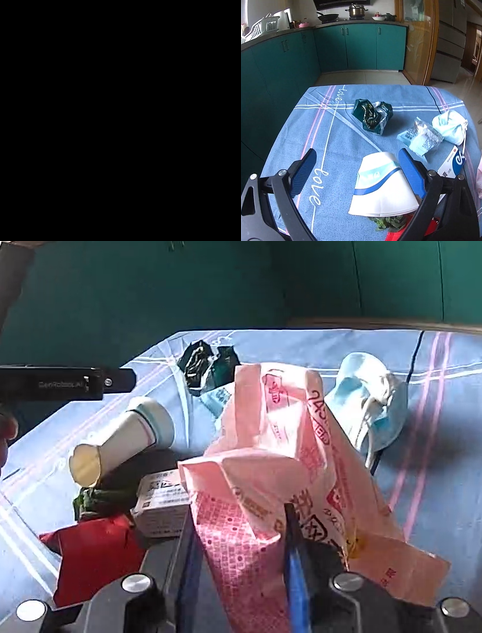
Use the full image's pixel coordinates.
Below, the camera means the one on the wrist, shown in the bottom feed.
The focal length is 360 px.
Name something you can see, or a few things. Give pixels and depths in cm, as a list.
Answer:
- pink plastic bag (265, 455): 11.5 cm
- red packet (91, 553): 19.2 cm

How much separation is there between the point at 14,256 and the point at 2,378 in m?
0.08

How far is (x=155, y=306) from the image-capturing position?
3.634 ft

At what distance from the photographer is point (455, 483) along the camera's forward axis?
20.7 cm

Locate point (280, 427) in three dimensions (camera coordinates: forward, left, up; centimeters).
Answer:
(13.2, -1.5, 0.4)

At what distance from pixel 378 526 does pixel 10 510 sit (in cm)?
33.1

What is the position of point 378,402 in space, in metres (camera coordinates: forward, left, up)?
(0.225, -0.091, 0.023)

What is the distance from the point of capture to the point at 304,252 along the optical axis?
63.85 inches

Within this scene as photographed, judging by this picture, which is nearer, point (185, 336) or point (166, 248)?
point (185, 336)

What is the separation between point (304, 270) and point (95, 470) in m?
1.74

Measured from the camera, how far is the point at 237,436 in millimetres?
135

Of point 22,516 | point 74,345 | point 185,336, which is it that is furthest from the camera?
point 74,345

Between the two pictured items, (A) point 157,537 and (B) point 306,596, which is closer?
(B) point 306,596

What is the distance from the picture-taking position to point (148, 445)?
0.929 feet

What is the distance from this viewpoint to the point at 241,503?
4.10 inches

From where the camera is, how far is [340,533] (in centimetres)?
11.6

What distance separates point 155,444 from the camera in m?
0.29

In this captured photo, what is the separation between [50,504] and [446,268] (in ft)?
5.67
